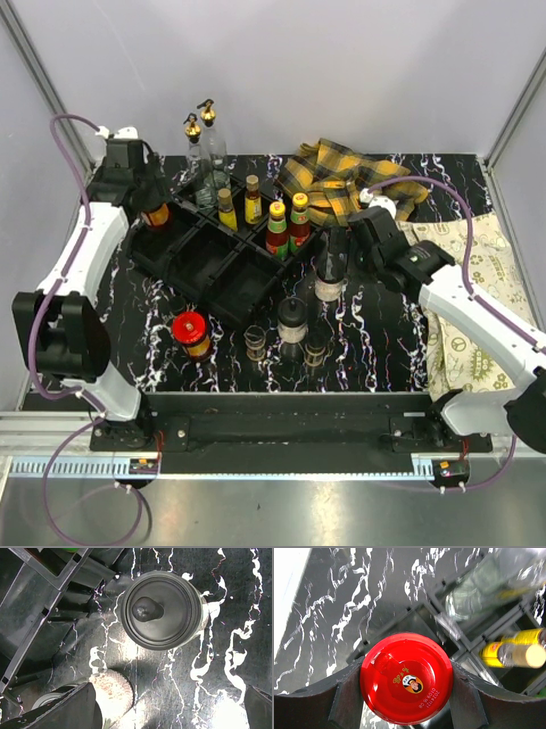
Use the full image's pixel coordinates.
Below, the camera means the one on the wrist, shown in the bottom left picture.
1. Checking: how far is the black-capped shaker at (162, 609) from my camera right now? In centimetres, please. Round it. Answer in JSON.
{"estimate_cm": 20}
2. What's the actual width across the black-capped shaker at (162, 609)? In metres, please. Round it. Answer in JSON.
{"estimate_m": 0.06}
